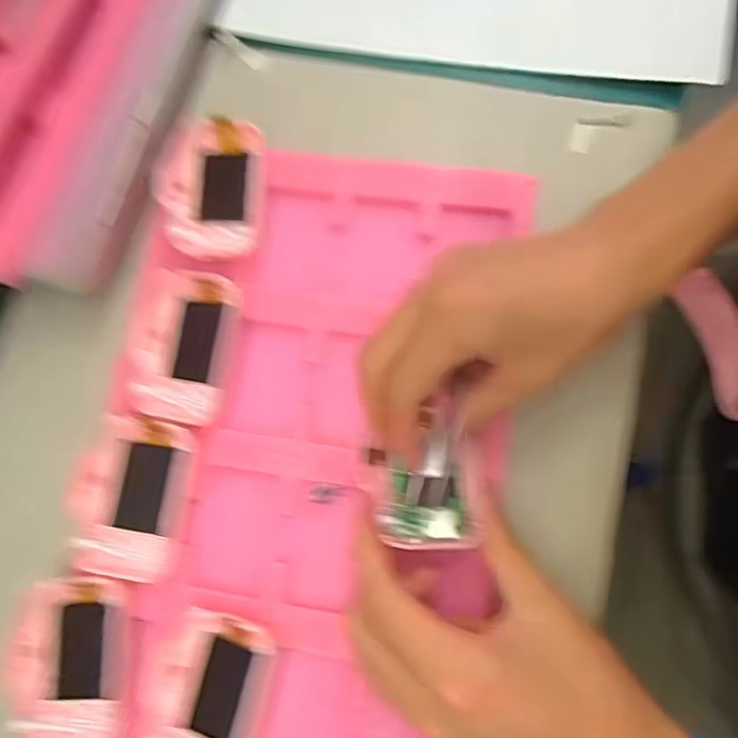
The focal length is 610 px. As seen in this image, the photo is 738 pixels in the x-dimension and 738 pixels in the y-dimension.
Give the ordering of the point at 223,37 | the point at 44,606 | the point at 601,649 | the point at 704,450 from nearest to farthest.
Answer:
the point at 601,649, the point at 44,606, the point at 223,37, the point at 704,450

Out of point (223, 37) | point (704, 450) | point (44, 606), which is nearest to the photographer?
point (44, 606)

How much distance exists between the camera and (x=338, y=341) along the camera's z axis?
35.4 cm

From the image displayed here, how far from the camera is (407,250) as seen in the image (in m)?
0.364

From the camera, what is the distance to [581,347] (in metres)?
0.273

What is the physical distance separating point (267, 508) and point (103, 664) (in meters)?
0.116

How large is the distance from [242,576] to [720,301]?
0.360 metres

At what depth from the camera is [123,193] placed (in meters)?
0.350

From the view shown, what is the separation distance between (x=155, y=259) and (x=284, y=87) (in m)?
0.154

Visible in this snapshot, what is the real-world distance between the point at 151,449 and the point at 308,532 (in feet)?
0.331

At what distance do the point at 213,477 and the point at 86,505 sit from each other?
7.0cm

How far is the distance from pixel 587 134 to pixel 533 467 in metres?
0.209

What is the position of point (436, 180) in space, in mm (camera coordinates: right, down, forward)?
(41, -113, 366)

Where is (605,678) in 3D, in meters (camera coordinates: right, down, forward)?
(0.102, 0.133, 0.262)

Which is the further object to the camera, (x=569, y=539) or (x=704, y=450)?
(x=704, y=450)

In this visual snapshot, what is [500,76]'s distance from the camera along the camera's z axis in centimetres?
38.8

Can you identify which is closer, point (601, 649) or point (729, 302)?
point (601, 649)

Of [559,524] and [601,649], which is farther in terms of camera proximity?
[559,524]

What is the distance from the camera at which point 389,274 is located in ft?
1.184

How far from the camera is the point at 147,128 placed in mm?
358

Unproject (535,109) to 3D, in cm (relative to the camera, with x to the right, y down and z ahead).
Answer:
(10.6, -16.5, 38.9)

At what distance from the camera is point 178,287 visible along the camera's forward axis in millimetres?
353

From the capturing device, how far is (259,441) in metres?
0.344
